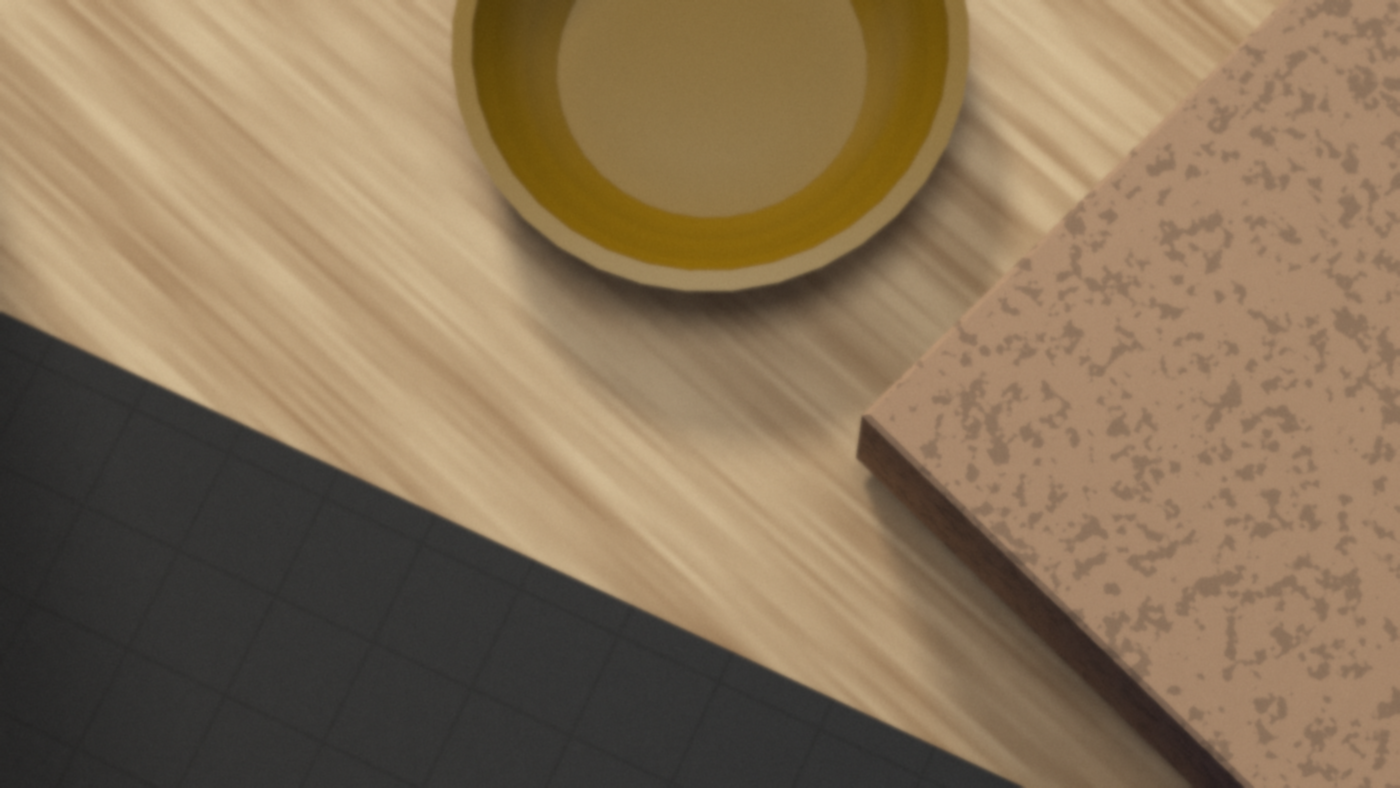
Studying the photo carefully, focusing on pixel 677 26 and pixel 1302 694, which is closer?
pixel 1302 694

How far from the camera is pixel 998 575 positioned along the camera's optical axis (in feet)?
1.251

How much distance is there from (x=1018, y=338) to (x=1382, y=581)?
59 millimetres

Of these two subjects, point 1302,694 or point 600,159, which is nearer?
point 1302,694

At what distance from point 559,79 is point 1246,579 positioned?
129 millimetres

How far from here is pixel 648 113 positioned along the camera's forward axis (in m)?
0.411

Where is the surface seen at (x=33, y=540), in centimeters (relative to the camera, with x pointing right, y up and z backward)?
(-9.9, -2.2, -40.1)

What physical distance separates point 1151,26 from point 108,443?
0.171 m

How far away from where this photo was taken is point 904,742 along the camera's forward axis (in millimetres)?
391

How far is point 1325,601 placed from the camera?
0.362 metres

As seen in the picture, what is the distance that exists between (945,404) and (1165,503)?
0.033 meters

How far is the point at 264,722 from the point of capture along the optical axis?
1.294 feet

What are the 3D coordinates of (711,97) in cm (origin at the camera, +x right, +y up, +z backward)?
(0.2, 4.5, -41.1)

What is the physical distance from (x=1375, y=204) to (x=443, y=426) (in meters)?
0.139

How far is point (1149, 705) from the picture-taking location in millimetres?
367

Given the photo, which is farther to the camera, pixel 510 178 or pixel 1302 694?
pixel 510 178

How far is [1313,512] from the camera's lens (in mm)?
365

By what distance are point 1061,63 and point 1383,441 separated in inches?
3.28

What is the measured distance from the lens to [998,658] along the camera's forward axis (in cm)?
39.5

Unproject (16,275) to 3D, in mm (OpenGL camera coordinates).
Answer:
(-104, 18, -412)

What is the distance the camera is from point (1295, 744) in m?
0.358
